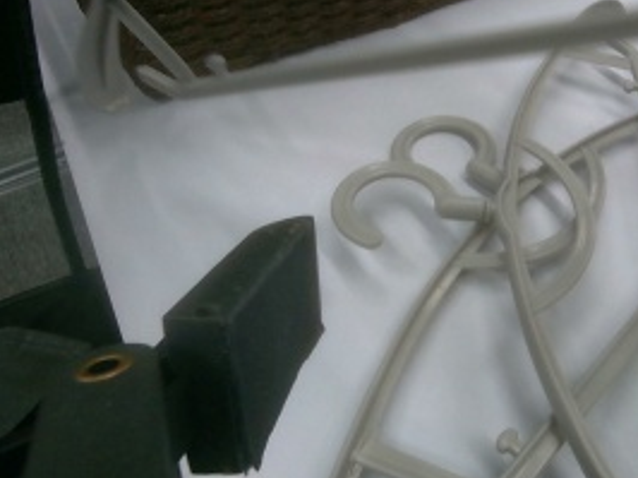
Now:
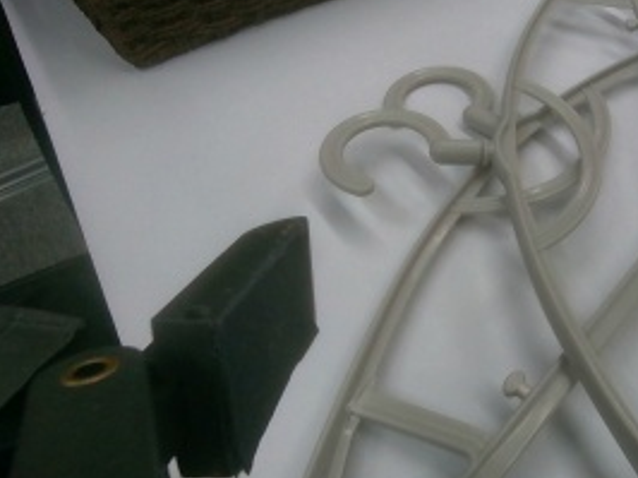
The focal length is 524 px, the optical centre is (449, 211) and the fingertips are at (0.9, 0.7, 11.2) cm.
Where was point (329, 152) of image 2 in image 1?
[340, 202]
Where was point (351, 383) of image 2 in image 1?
[355, 432]
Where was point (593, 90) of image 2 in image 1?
[590, 148]
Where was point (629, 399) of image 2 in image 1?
[610, 457]
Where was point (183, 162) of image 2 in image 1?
[197, 198]
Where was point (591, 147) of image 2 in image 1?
[586, 206]
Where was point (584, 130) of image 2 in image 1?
[579, 190]
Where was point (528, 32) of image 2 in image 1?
[533, 86]
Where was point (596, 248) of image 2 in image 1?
[588, 309]
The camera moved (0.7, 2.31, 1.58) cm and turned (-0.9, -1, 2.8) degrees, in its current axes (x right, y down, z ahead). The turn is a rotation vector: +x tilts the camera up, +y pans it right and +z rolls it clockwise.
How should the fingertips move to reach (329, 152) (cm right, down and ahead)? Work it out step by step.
Same point in image 1: (340, 202)
Lens distortion: small
Without the rotation = (340, 202) rotated by (0.9, 1, -2.8) degrees = (349, 199)
Shift in y = 199 − 152 = 47 px
Pixels from centre = 199 − 211 = -12 px
Depth = (focal length × move down − pixels from centre × move ahead) / shift = (524 × 2.31 − (-12) × 1.58) / 47 = (1210.44 − (-18.96)) / 47 = 1229.4 / 47 = 26.2 cm
Right of the camera = (x − centre x) × depth / focal length = (329 − 449) × 26.2 / 524 = -6.0 cm
Down from the camera = (y − centre y) × depth / focal length = (152 − 211) × 26.2 / 524 = -2.9 cm
From the fingertips = (right, down, depth) − fingertips = (-6.0, -2.9, 26.2) − (0.9, 0.7, 11.2) = (-6.9, -3.6, 15.0) cm
Between the fingers? no
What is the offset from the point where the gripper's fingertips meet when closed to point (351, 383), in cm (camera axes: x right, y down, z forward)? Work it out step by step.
Same point in image 1: (355, 432)
Lens distortion: small
Without the rotation = (355, 432) rotated by (0.9, 1, -2.8) degrees = (376, 426)
Shift in y = 426 − 383 = 43 px
Pixels from centre = 426 − 211 = 215 px
Depth = (focal length × move down − pixels from centre × move ahead) / shift = (524 × 2.31 − 215 × 1.58) / 43 = (1210.44 − 339.7) / 43 = 870.74 / 43 = 20.2 cm
Right of the camera = (x − centre x) × depth / focal length = (351 − 449) × 20.2 / 524 = -3.8 cm
Down from the camera = (y − centre y) × depth / focal length = (383 − 211) × 20.2 / 524 = 6.6 cm
From the fingertips = (right, down, depth) − fingertips = (-3.8, 6.6, 20.2) − (0.9, 0.7, 11.2) = (-4.7, 5.9, 9.0) cm
Between the fingers? no
